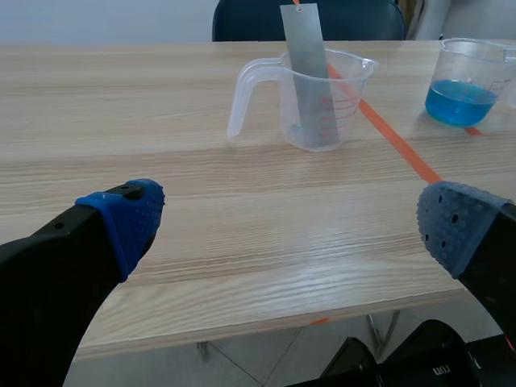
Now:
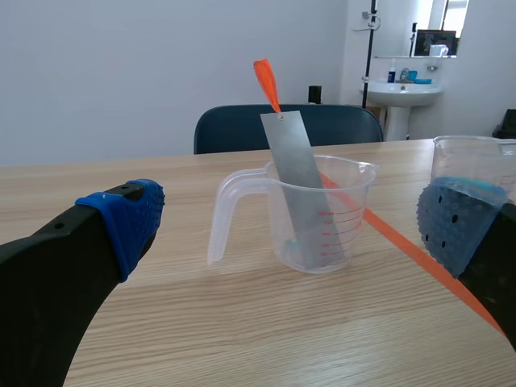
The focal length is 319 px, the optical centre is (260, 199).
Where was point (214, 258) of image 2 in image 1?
[232, 133]
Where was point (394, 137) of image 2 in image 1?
[425, 35]
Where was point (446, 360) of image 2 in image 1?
[396, 213]
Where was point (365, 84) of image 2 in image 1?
out of view
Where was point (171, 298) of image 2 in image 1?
[199, 160]
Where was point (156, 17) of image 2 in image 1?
out of view
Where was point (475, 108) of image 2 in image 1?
out of view
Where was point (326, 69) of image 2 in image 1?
out of view
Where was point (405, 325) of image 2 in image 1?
[374, 190]
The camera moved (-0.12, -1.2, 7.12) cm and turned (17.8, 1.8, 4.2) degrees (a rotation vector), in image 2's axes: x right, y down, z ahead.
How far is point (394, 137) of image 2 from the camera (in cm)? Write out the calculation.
In image 1: (425, 35)
Lens distortion: small
Without the rotation = (425, 35) rotated by (-17.8, -1.8, -4.2) degrees = (389, 138)
Parallax in x = 389 - 394 = -5 px, too small to triangulate
Estimated depth ≈ 227.9 cm
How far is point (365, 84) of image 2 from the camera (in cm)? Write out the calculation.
In image 1: out of view, so can't triangulate
Estimated depth ≈ 227.2 cm
